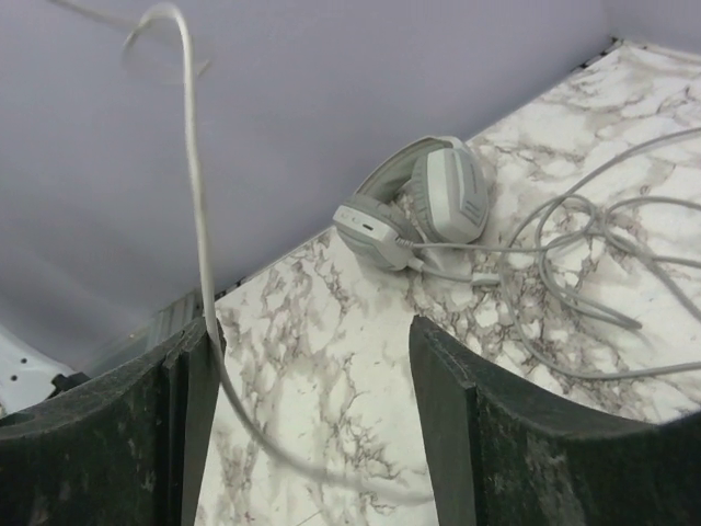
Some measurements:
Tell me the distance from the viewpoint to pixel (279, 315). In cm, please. about 62.8 cm
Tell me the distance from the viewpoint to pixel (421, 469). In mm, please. about 384 mm
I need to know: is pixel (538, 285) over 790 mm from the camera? no
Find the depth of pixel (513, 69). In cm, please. about 69.1 cm
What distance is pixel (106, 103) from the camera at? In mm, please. about 602 mm
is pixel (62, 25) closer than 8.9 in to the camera no
